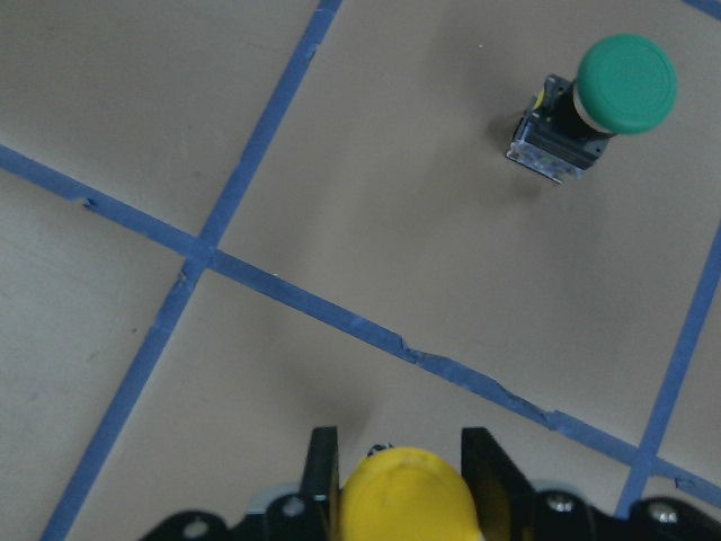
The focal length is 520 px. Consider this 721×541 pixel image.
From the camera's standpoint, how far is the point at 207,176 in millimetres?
250

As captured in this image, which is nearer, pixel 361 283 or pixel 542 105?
pixel 542 105

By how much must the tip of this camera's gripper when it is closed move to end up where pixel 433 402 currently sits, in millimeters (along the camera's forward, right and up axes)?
(89, 22, -5)

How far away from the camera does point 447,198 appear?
258 mm

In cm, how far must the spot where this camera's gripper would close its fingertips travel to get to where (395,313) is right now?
9.9

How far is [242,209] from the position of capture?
250 mm

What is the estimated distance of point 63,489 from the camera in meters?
0.234

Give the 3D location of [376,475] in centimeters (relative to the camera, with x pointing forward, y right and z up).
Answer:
(14.3, 0.4, -5.6)

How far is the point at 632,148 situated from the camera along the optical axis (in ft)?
0.875

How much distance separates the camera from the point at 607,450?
0.254 meters

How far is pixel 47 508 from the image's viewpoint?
233 mm

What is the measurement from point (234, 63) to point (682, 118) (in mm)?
229

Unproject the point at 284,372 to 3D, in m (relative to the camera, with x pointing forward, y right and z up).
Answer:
(0.245, -0.036, -0.047)

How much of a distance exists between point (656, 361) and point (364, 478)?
0.611 feet

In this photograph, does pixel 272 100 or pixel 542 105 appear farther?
pixel 272 100

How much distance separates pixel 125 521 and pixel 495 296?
20.0 cm

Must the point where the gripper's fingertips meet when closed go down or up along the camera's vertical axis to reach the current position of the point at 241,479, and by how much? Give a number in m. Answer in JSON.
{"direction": "down", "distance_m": 0.037}

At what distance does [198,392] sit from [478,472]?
0.484ft

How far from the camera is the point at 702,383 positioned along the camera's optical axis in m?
0.260

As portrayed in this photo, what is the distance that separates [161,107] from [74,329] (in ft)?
0.366

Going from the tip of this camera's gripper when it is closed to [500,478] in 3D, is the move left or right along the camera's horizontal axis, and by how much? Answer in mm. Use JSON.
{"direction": "right", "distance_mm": 21}

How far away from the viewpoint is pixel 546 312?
257mm

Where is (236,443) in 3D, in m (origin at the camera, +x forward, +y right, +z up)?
(0.241, -0.058, -0.079)

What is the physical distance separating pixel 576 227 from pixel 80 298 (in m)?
0.240
